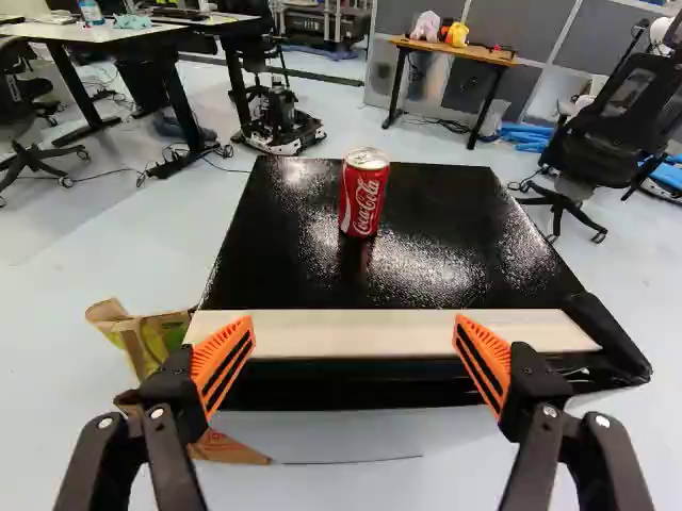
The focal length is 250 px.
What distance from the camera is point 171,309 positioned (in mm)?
1130

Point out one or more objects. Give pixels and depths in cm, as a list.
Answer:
- black fridge (459, 250): 35.1 cm

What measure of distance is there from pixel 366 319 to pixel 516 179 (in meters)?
2.48

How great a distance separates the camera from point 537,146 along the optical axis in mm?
2484

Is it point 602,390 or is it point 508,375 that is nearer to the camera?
point 508,375

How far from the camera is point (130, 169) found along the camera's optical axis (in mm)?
1807

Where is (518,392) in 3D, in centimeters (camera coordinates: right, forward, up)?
(7.4, 11.1, -5.6)

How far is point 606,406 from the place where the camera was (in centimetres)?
99.5

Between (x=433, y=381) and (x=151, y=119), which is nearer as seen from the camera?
(x=433, y=381)

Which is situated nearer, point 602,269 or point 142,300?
point 142,300

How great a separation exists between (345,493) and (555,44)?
349.3 cm

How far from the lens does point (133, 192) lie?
1.65m

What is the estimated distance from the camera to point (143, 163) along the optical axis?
1874 mm

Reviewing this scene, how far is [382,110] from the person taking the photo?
294.6cm

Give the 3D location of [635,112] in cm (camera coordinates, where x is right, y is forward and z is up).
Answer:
(136.5, 115.6, 74.3)

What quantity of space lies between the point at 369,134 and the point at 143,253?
2.11 m

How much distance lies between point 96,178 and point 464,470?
8.739 ft

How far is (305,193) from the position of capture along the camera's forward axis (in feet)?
1.34
